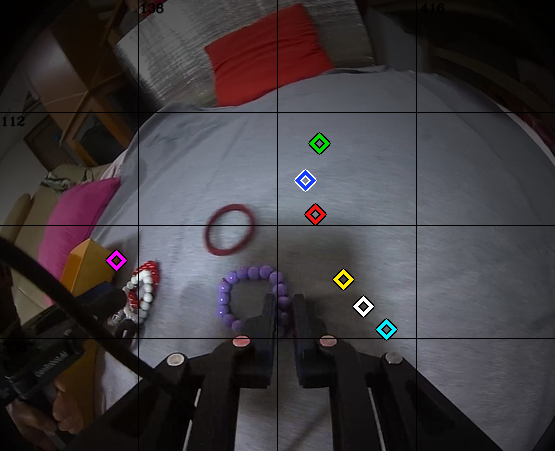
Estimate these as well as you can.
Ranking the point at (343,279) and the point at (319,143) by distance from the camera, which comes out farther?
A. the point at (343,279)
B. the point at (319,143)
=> B
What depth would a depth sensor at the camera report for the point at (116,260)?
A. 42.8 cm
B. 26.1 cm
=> B
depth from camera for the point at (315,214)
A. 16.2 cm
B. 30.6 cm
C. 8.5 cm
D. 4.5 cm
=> A
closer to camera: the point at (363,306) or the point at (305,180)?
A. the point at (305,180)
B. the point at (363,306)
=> B
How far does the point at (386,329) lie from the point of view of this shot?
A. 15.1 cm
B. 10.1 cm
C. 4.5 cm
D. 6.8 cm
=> B
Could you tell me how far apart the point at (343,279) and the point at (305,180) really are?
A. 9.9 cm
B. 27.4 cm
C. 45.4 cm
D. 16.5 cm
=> A
